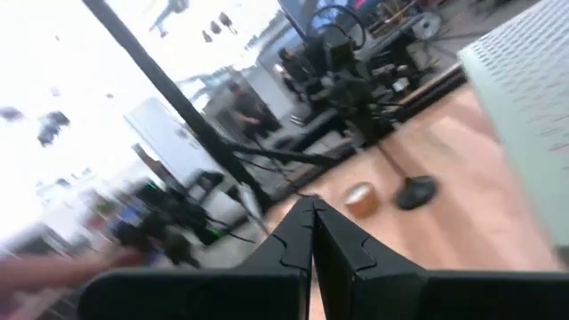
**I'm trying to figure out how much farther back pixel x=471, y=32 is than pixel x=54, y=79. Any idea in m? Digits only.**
0.99

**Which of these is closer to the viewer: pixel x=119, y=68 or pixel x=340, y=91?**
pixel x=340, y=91

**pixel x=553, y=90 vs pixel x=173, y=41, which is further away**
pixel x=173, y=41

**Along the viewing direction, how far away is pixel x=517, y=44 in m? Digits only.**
0.25

